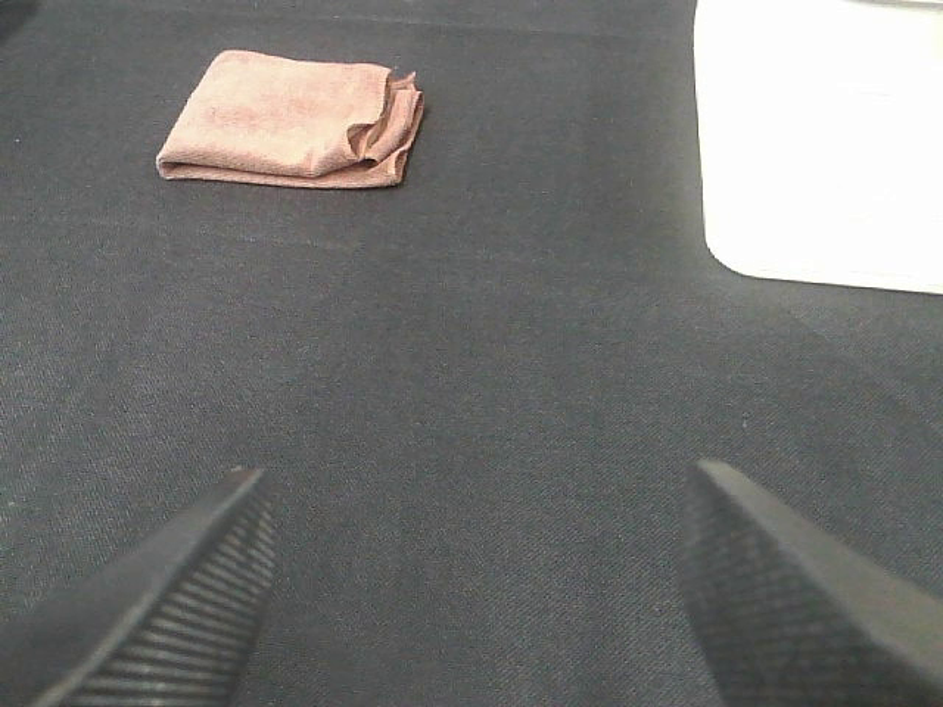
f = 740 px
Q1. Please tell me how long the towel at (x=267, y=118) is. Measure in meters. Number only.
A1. 0.176

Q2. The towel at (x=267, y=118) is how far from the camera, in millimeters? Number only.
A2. 552

